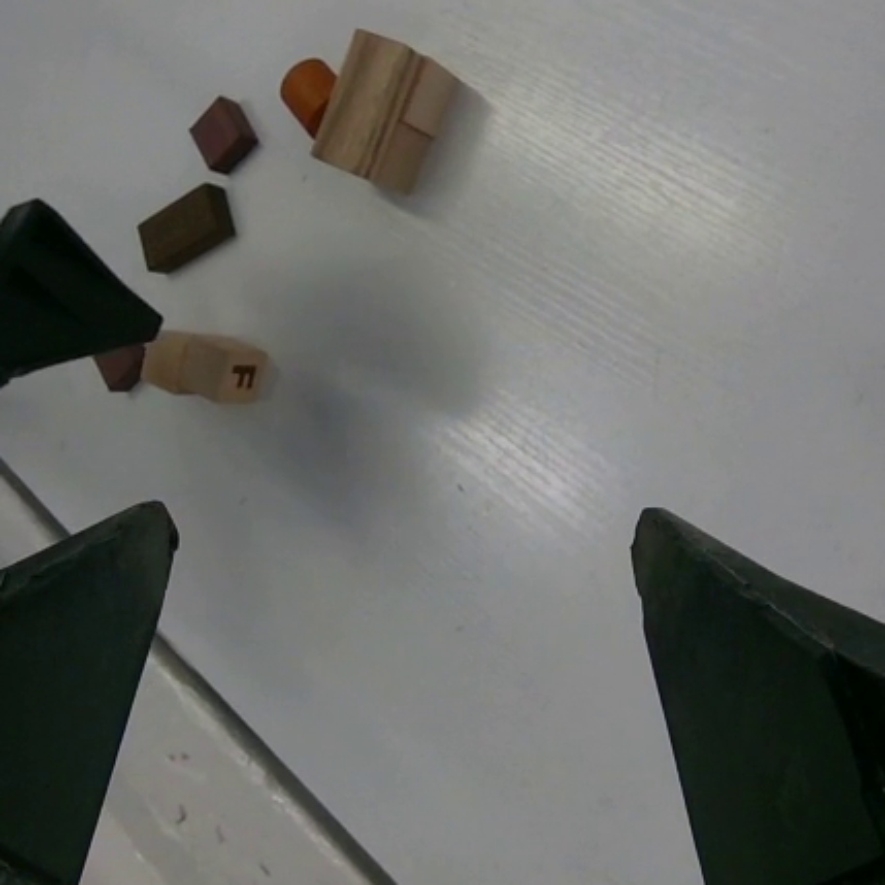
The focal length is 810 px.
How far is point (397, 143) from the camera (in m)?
0.372
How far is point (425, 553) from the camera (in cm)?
40.0
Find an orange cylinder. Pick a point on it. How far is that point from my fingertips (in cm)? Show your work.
Where the fingertips would meet: at (400, 521), depth ≈ 14.9 cm
Orange cylinder: at (310, 83), depth ≈ 39.4 cm
Ahead = object depth − fingertip depth = 39.4 − 14.9 = 24.5 cm
Right of the fingertips ≈ -5.3 cm
Down from the fingertips ≈ -18.3 cm
Straight-line distance = √(ahead² + right² + down²) = √(24.5² + (-5.3)² + (-18.3)²) = 31.0 cm
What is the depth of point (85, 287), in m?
0.314
